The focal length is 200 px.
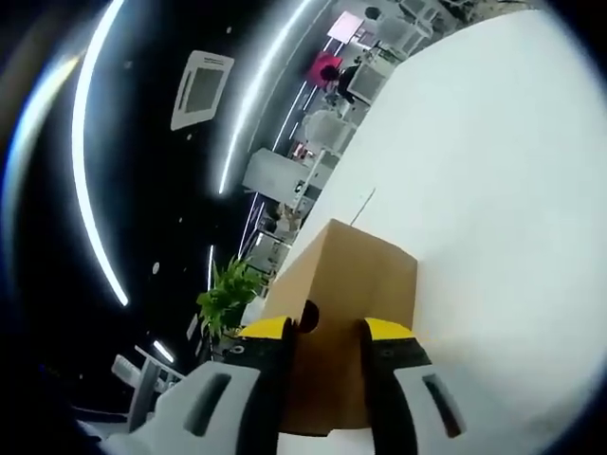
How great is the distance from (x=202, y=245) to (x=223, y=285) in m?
3.904

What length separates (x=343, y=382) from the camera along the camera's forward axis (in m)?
0.100

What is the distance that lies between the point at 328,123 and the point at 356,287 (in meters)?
2.392

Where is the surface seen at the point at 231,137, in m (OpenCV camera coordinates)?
(-1.635, -1.727, 3.152)

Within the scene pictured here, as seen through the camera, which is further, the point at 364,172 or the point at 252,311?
the point at 252,311

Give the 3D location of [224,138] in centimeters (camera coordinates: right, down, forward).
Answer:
(-166.4, -160.2, 291.3)

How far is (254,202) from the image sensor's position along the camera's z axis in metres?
4.998

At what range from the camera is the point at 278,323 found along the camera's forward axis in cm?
10.4

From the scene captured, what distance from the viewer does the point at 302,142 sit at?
4921mm

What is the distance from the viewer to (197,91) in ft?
4.930

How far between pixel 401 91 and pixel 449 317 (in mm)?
555

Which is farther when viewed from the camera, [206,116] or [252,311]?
[206,116]

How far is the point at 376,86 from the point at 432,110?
204.7 cm

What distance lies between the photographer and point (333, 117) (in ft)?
6.855

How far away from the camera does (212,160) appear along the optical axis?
9.635 ft

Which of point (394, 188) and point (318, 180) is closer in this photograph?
point (394, 188)

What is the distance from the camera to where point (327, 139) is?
224.3 cm
